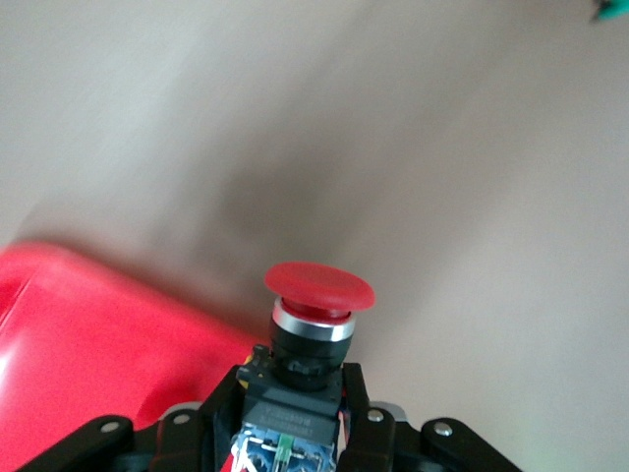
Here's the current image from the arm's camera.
How far does the red button at (314, 330) lie from the point of view of this shot (mm)? A rough figure will do. 125
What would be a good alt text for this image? A red mushroom-head push button between black gripper parts, beside a shiny red object against a pale grey surface.
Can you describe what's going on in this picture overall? A red mushroom-shaped push button on a black and grey base stands at the bottom of the view, held between black parts with metal screws. A big glossy red object fills the lower left, and a plain pale grey surface with soft shadows takes up most of the rest. A small bit of something teal peeks in at the top right corner.
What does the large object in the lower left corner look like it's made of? It looks like smooth, slightly shiny red plastic or a similar flexible material.
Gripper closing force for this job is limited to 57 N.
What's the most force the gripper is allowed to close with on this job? The closing force is limited to 57 N.
In the actual world, the red button at (314, 330) is how far from the surface at (409, 325) (mm)? A rough figure will do. 223
From this vantage point, how far off is the surface at (534, 360) (mm)? A rough figure will do. 380
